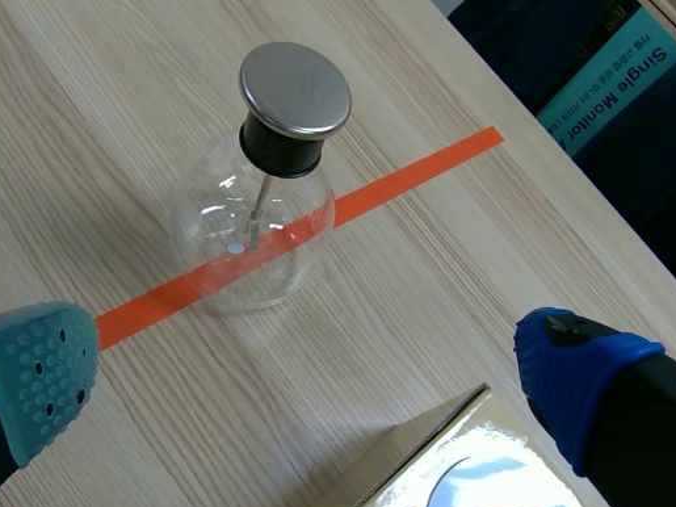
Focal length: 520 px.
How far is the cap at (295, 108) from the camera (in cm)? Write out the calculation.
Actual span: about 5.8 cm
Edge pixels: (295, 44), (295, 176)
Apparent span = 176 - 44 = 132 px
Distance from the camera = focal length * actual span / apparent span = 520 * 5.8 / 132 = 22.8 cm
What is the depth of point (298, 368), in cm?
33.2
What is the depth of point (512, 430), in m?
0.245
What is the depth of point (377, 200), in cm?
41.1
